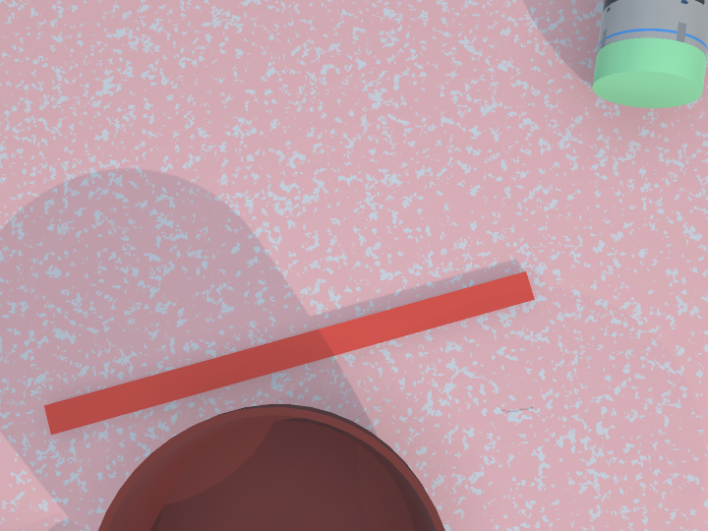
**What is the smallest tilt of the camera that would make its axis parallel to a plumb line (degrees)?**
approximately 6°

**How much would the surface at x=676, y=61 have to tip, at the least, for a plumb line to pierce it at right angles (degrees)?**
approximately 9°

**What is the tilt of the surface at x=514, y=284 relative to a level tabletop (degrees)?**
approximately 0°

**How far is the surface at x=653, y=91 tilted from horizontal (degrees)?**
approximately 90°

